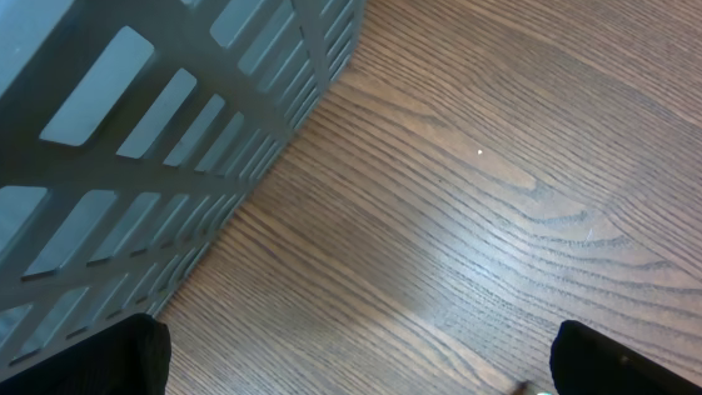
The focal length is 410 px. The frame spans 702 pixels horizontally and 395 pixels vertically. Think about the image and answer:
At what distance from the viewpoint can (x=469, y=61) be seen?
0.286 meters

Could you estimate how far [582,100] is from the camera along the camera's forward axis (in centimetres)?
27.9

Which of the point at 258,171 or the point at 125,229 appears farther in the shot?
the point at 258,171

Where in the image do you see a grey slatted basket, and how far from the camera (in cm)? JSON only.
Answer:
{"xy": [117, 120], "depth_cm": 10.4}

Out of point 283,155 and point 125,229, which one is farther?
point 283,155

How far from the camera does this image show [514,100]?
282 millimetres

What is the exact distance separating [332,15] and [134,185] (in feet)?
0.396

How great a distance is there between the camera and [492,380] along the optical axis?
0.893ft

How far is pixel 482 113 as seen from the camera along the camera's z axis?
283 millimetres

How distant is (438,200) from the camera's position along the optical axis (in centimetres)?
28.2

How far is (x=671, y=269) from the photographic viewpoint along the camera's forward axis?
268 millimetres

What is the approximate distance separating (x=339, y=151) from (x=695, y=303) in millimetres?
260

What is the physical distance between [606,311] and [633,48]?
184 mm

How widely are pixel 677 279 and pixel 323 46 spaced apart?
27.5 centimetres

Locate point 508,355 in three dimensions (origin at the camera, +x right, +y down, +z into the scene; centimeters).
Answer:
(10.7, 10.7, 27.3)

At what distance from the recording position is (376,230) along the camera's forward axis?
0.930 ft

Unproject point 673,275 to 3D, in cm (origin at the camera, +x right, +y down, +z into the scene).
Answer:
(21.7, 5.3, 26.8)
